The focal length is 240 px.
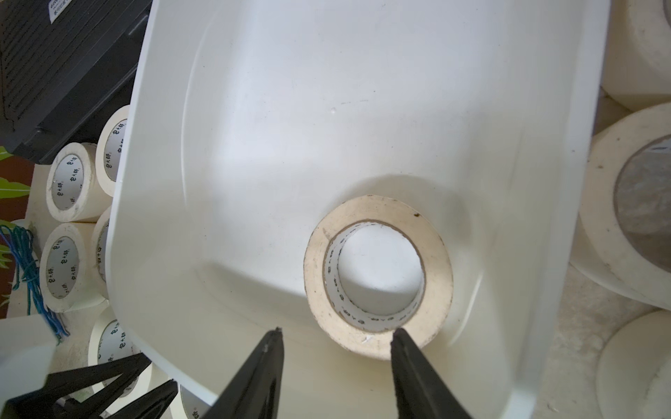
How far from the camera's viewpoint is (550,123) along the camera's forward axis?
0.118 meters

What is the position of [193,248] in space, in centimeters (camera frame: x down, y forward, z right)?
(4.5, 28.1, -16.7)

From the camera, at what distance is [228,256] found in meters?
0.273

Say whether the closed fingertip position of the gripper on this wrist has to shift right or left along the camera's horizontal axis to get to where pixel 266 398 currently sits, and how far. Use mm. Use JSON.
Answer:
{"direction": "left", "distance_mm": 24}

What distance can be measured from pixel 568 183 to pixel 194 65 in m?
0.327

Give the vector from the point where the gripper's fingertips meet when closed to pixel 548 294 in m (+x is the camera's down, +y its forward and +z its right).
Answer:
(-0.015, 0.010, 0.096)

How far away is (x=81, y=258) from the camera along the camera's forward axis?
1.046 feet

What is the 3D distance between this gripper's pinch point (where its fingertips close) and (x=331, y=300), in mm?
101

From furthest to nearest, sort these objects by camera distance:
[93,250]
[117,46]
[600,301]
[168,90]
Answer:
1. [93,250]
2. [117,46]
3. [168,90]
4. [600,301]

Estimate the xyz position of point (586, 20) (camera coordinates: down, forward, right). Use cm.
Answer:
(-8.2, 10.9, 11.8)

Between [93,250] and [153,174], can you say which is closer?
[153,174]

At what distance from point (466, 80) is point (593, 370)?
0.226 metres

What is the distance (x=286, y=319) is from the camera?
0.240 meters

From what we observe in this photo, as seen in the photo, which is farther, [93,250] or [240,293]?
[93,250]

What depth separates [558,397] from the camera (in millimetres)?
170

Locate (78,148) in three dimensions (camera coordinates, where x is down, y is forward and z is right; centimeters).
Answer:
(-8.1, 34.3, -37.2)

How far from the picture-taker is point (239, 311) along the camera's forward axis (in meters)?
0.257

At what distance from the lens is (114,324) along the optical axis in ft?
0.973

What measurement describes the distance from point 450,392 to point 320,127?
9.07 inches

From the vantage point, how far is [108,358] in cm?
29.9

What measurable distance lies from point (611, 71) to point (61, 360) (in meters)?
0.731

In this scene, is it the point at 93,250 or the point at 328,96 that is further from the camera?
the point at 93,250

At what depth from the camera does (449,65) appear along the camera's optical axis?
0.699ft

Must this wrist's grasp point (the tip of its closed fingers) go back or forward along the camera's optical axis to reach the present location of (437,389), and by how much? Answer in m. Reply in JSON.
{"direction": "back", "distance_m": 0.030}

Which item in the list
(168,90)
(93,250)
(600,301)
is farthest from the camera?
(93,250)

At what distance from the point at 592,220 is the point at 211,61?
0.363 meters

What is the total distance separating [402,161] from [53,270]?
1.683 feet
